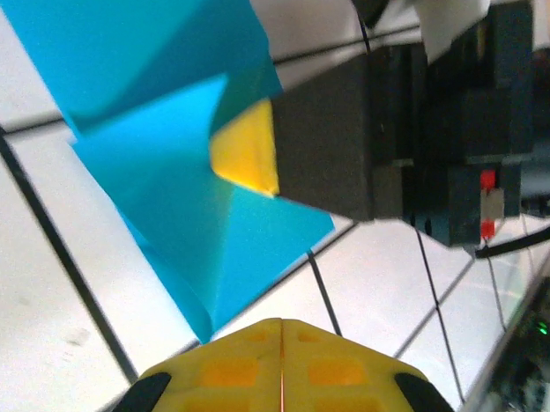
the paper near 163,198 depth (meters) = 0.137
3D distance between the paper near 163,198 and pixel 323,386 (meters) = 0.099
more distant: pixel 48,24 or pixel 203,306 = pixel 203,306
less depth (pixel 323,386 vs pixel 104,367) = pixel 323,386
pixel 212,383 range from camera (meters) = 0.065
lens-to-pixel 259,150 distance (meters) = 0.125
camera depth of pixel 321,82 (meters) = 0.118
